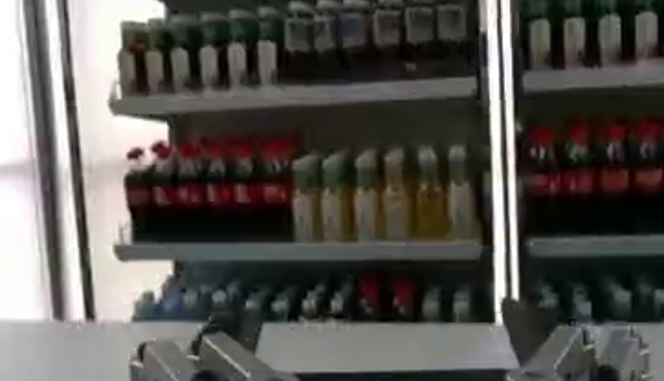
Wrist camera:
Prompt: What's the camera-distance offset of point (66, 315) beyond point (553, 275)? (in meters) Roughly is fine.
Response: 0.8

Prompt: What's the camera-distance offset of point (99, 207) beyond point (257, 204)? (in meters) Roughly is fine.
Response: 0.8

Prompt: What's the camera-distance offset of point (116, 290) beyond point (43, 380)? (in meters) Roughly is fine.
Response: 1.7

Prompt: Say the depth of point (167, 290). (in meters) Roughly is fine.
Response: 1.7

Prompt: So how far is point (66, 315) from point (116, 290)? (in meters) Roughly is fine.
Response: 0.2

